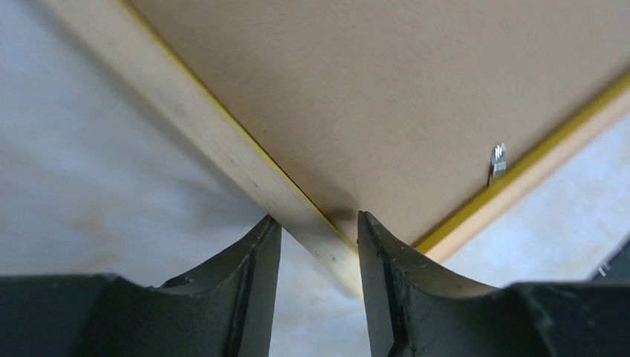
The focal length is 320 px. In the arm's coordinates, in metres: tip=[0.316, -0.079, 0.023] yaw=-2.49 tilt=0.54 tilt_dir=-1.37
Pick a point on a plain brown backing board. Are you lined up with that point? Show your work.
Plain brown backing board: at (377, 89)
Where the gripper would land: (318, 217)
Gap right in the image: about 0.026 m
Gap up in the image: about 0.058 m
Image right, in the arm's axes = (cos(yaw), sin(yaw)) = (cos(-2.49), sin(-2.49)) = (-0.795, -0.606)
Image up, in the arm's axes = (-sin(yaw), cos(yaw)) = (0.606, -0.795)
Move = gap right * image right + gap up * image up = 0.026 * (-0.795, -0.606) + 0.058 * (0.606, -0.795) = (0.014, -0.062) m
Target = tip + move = (0.316, -0.079) + (0.014, -0.062) = (0.330, -0.141) m
Length of the move = sqrt(0.014^2 + (-0.062)^2) = 0.064 m
Lined up (within 0.02 m)? 0.064 >= 0.02, so no
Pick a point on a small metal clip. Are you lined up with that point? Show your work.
Small metal clip: at (497, 159)
Where the gripper would land: (318, 217)
Gap right in the image: about 0.103 m
Gap up in the image: about 0.018 m
Image right, in the arm's axes = (cos(yaw), sin(yaw)) = (cos(-2.49), sin(-2.49)) = (-0.795, -0.606)
Image up, in the arm's axes = (-sin(yaw), cos(yaw)) = (0.606, -0.795)
Move = gap right * image right + gap up * image up = 0.103 * (-0.795, -0.606) + 0.018 * (0.606, -0.795) = (-0.071, -0.077) m
Target = tip + move = (0.316, -0.079) + (-0.071, -0.077) = (0.245, -0.156) m
Length of the move = sqrt((-0.071)^2 + (-0.077)^2) = 0.105 m
Lined up (within 0.02 m)? 0.105 >= 0.02, so no
